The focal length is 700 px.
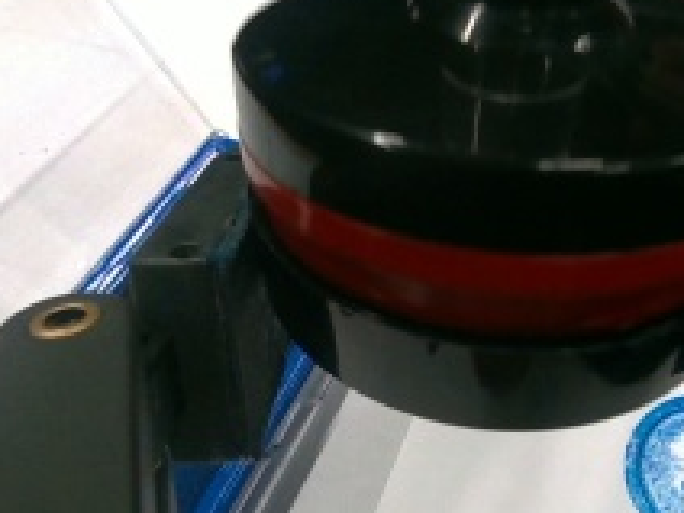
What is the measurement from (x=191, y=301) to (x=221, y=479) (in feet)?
0.398

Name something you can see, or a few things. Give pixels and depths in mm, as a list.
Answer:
- stamp (521, 195): 60 mm

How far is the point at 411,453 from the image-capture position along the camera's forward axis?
194 mm

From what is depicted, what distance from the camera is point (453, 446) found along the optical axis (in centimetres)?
19.2

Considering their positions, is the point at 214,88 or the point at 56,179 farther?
the point at 214,88

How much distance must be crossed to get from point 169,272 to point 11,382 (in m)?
0.017

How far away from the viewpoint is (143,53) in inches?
13.69

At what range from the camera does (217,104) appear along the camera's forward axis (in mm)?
311

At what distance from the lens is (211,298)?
0.075 m

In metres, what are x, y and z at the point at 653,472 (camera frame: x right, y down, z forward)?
(0.082, 0.057, 0.176)

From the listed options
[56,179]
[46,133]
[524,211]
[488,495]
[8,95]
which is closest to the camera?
[524,211]

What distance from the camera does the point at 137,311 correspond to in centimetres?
7.7

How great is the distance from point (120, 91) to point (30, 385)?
0.286m

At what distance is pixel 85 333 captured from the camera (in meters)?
0.073

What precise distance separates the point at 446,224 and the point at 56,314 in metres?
0.041

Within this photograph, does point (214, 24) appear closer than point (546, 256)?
No

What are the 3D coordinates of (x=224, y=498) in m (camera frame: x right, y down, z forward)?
(-0.028, 0.060, 0.181)

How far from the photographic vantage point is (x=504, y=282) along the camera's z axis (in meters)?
0.065
